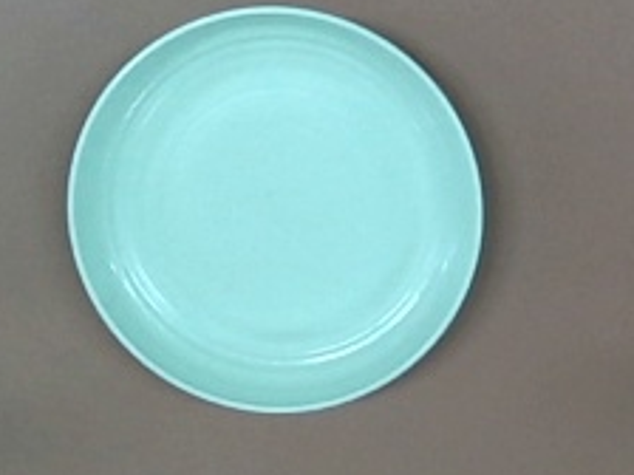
Prompt: the round pale mint-green plate how wide
I need it in centimeters. Digits only.
Response: 19.9

Prompt: From this vantage point, how far off is the round pale mint-green plate? I need it in centimeters. Digits only.
Response: 54.1

